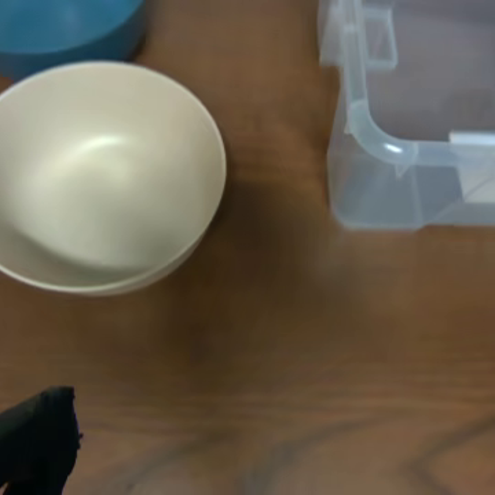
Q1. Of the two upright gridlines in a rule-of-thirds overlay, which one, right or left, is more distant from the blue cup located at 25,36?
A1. right

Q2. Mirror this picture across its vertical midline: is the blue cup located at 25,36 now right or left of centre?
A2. right

